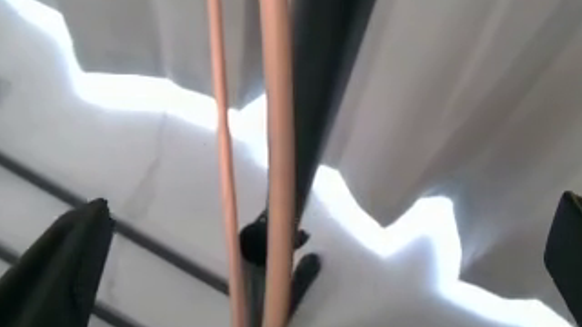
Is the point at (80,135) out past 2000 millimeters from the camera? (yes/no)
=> No
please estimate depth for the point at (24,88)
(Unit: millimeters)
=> 1133
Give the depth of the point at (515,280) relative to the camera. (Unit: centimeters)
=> 96.0
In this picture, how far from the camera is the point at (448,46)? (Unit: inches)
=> 24.7
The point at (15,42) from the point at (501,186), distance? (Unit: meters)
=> 0.937
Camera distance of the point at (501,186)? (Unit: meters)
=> 0.778
